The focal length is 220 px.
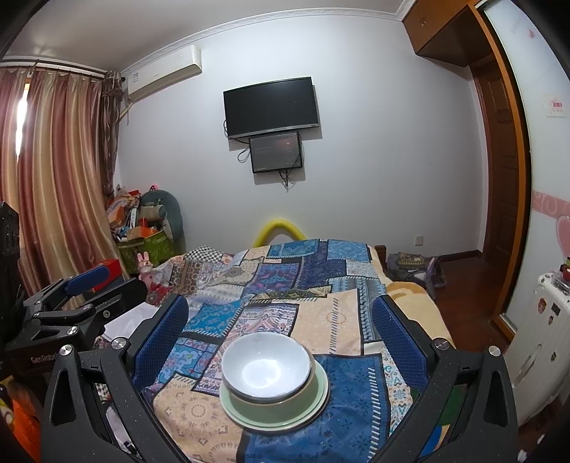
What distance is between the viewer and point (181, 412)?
27.4 cm

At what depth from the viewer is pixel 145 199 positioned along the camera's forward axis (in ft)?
5.708

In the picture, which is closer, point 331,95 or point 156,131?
point 331,95

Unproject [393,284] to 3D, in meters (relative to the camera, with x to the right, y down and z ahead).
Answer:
(0.338, 0.139, 0.579)

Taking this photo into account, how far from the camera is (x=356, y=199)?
5.476ft

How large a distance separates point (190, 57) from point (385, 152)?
6.127 feet

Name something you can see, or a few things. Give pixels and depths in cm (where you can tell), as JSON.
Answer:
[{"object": "white suitcase", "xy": [545, 338]}, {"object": "white bowl", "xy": [266, 363], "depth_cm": 35.0}]

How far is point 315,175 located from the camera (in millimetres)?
1653

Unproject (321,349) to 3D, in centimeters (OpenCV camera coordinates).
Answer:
(8.9, 23.4, 41.0)

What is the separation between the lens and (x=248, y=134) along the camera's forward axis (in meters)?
1.556

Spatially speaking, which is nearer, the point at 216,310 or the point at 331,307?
the point at 331,307

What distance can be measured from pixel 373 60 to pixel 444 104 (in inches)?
29.80

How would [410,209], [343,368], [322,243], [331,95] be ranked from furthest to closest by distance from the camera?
[410,209], [331,95], [322,243], [343,368]

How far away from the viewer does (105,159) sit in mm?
1588

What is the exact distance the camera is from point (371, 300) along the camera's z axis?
1.809 feet

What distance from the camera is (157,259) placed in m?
1.608

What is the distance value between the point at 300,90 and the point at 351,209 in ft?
3.365

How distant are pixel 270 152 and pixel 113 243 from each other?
59.85 inches
